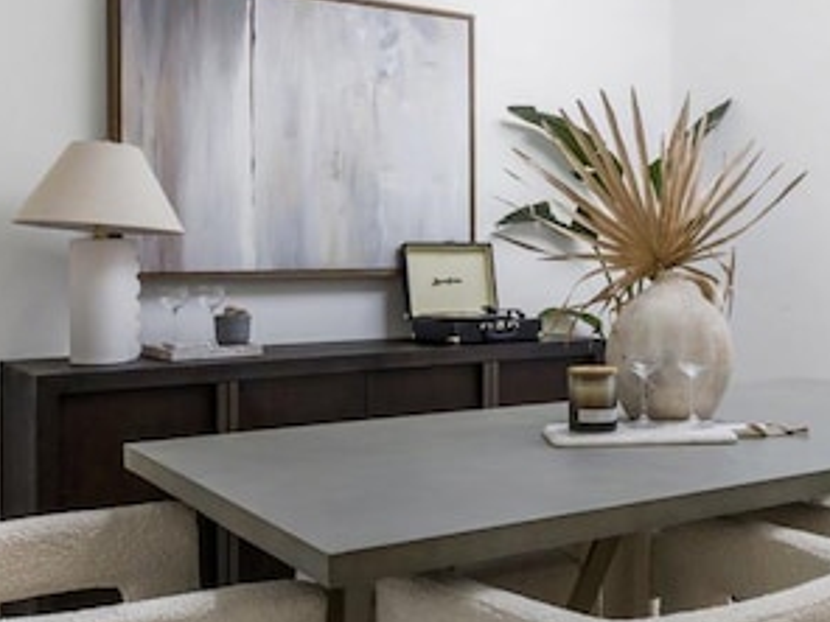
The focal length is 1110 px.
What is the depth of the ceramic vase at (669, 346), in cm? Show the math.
Endpoints: (669, 272), (669, 419)
Real span: about 28.0 cm
Span in the image = 419 - 272 = 147 px
Depth = focal length * real span / span in the image = 1110 * 28.0 / 147 = 211.4 cm
